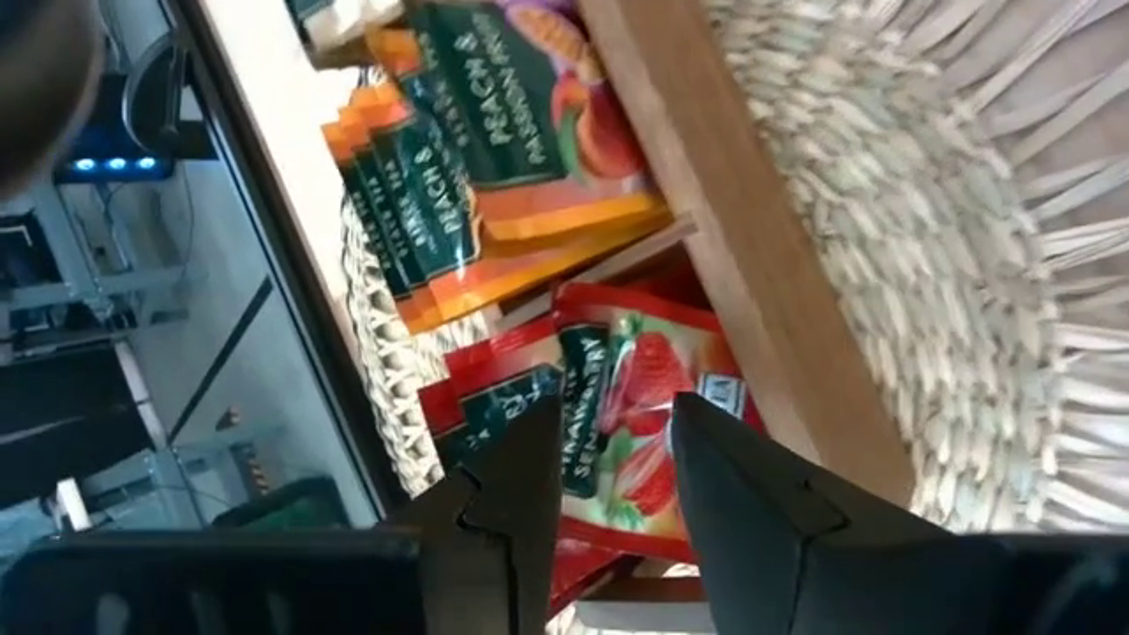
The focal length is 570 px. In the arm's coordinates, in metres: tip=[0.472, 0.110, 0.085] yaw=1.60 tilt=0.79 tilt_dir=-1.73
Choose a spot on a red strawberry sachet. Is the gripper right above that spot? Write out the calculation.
Red strawberry sachet: at (667, 358)
Spot straight below the gripper: (722, 379)
Gap right in the picture ≈ -0.011 m
Gap up in the picture ≈ 0.004 m
Picture right, in the arm's axes = (cos(yaw), sin(yaw)) = (cos(1.60), sin(1.60)) = (-0.029, 1.000)
Picture up, in the arm's axes = (-sin(yaw), cos(yaw)) = (-1.000, -0.029)
Move = gap right × picture right + gap up × picture up = -0.011 × (-0.029, 1.000) + 0.004 × (-1.000, -0.029) = (-0.004, -0.011) m
Target = tip + move = (0.472, 0.110) + (-0.004, -0.011) = (0.468, 0.099) m
Distance to move = √((-0.004)² + (-0.011)²) = 0.012 m
Lined up (within 0.02 m)? 0.012 < 0.02, so yes
